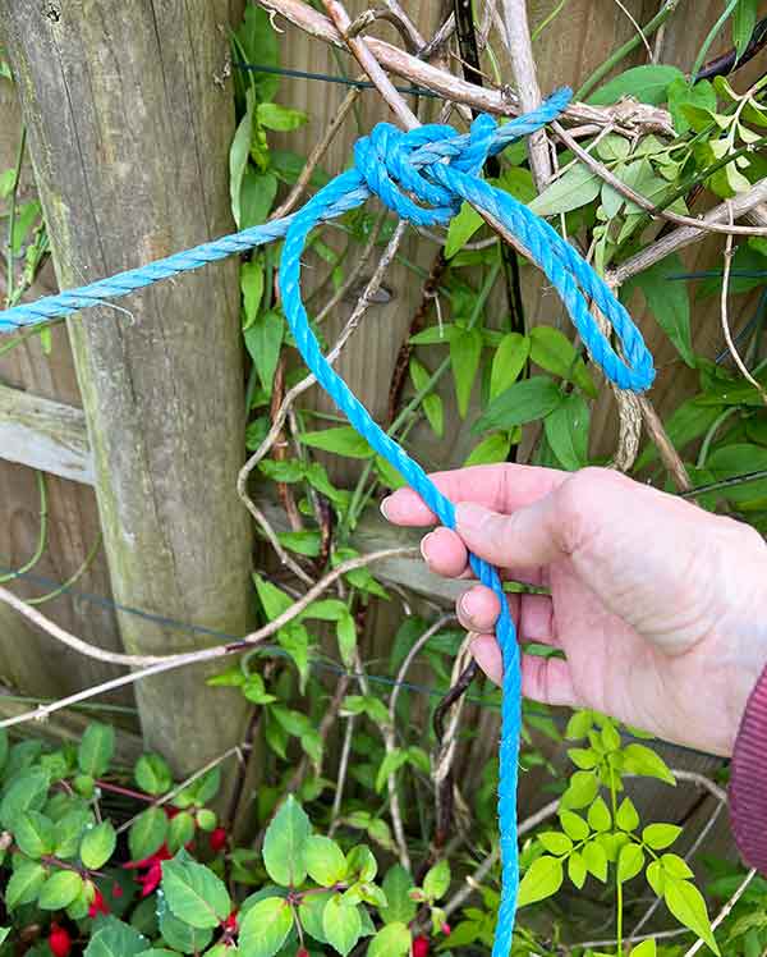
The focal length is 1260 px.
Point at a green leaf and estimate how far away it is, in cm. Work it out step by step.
Pixel: (240, 156)
Edge pixels: (238, 228), (249, 90)
Span in the image = sqrt((249 - 238)**2 + (228 - 90)**2) = 138 px
Real span ~ 6.8 cm
Depth = focal length * real span / span in the image = 1260 * 6.8 / 138 = 62.1 cm
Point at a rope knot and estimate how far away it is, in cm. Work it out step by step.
Pixel: (417, 165)
Edge pixels: (364, 181), (491, 149)
Span in the image = sqrt((491 - 364)**2 + (181 - 149)**2) = 131 px
Real span ~ 5.2 cm
Depth = focal length * real span / span in the image = 1260 * 5.2 / 131 = 50.0 cm
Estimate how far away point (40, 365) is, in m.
0.784
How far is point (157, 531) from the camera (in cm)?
73.4
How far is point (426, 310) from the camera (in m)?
0.693
